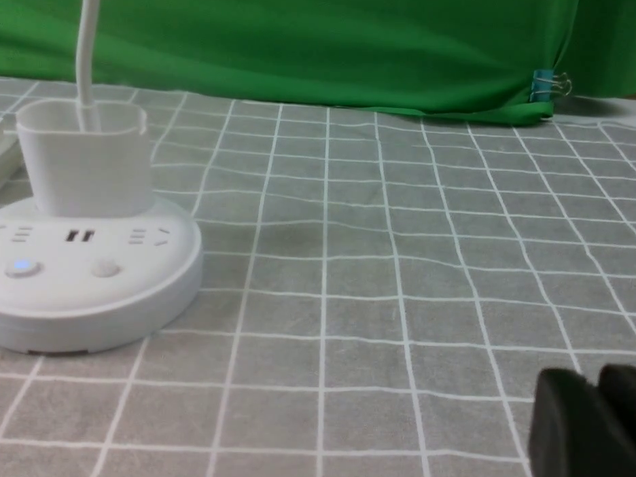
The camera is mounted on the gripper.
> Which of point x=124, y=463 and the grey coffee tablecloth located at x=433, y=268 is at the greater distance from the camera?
grey coffee tablecloth located at x=433, y=268
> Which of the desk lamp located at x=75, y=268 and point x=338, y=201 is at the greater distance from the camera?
point x=338, y=201
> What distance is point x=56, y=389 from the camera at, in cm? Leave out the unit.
30.6
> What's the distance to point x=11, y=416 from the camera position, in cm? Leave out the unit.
29.1
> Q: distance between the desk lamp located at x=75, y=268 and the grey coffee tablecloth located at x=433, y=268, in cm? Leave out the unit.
22.0
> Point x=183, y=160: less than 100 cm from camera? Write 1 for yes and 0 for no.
1
